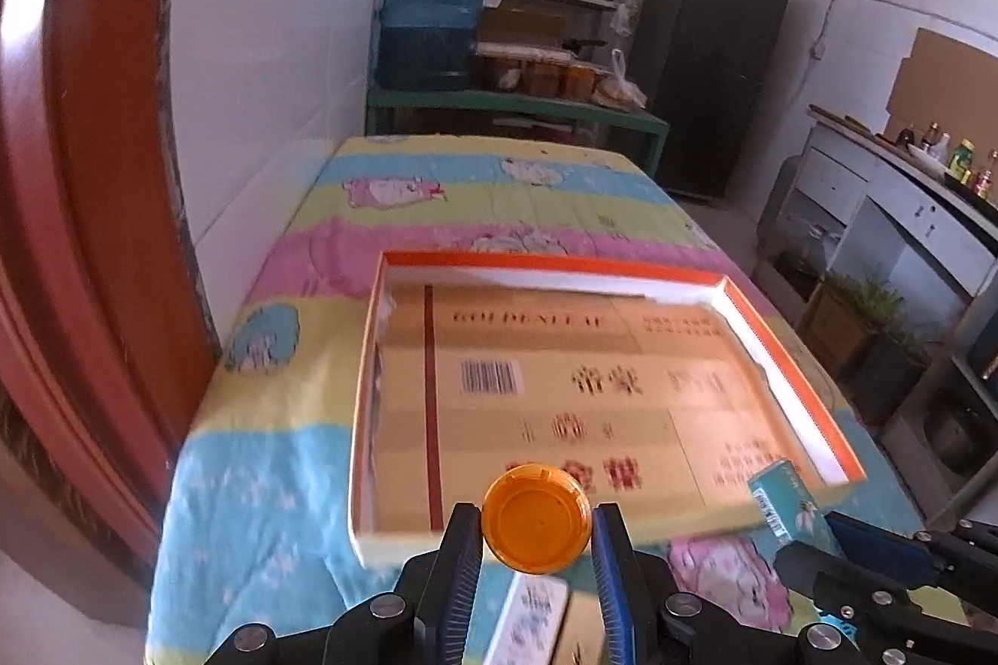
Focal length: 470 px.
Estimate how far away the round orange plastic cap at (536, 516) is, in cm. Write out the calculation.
Actual size ≈ 3.1 cm
Edges: (534, 574), (538, 464)
Size in pixels = √((538 − 534)² + (574 − 464)²) = 110 px
Distance from the camera = focal length × actual size / size in pixels = 470 × 3.1 / 110 = 13.2 cm
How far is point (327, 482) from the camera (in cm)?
21.5
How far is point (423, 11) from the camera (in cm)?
81.4
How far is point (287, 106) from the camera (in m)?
0.353
